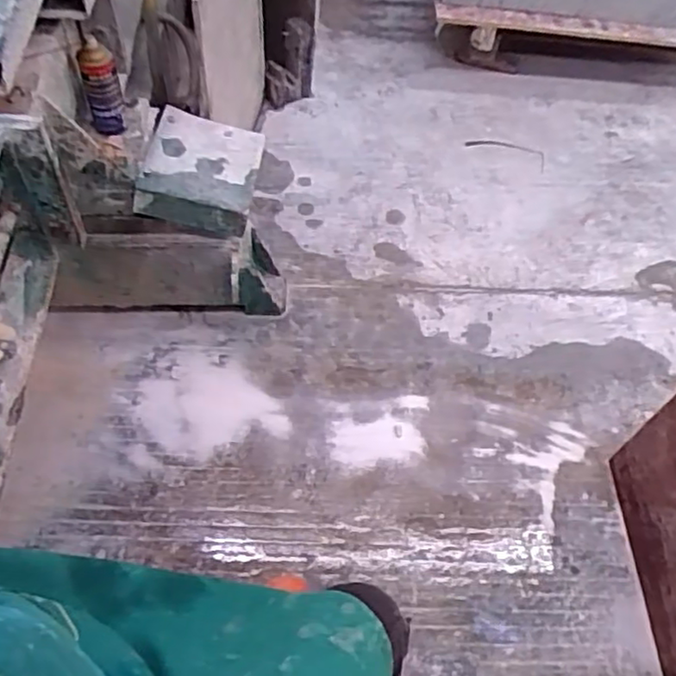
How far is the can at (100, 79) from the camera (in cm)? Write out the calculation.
Opposite edges: (89, 34), (113, 135)
Actual size: about 20.0 cm
Size in pixels = sqrt((113 - 89)^2 + (135 - 34)^2) = 104 px
Focal length: about 650 px
Depth = focal length * actual size / size in pixels = 650 * 20.0 / 104 = 125.0 cm
